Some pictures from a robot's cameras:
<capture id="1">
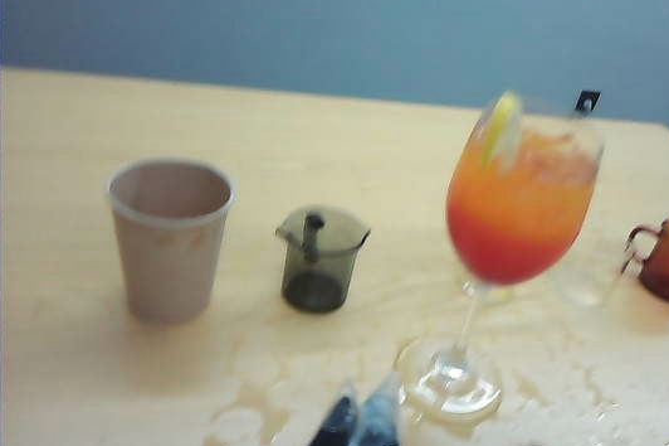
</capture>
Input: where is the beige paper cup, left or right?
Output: Left
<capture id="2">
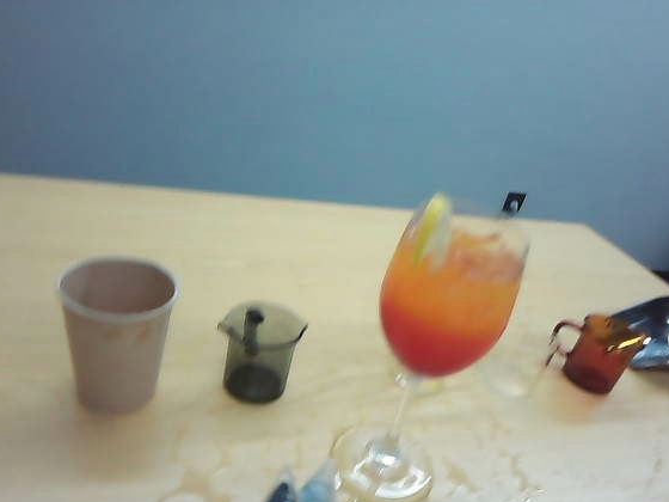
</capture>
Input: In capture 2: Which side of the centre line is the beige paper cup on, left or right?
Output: Left
